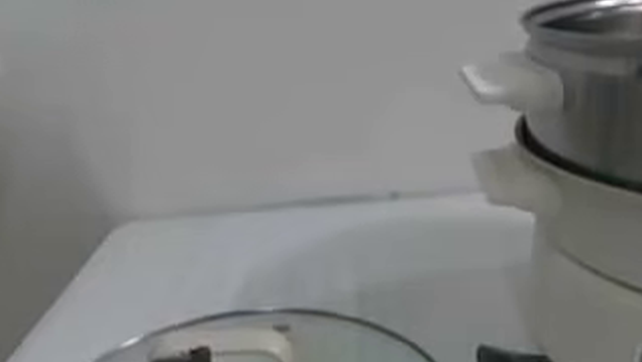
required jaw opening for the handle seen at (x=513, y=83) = 5.2 cm
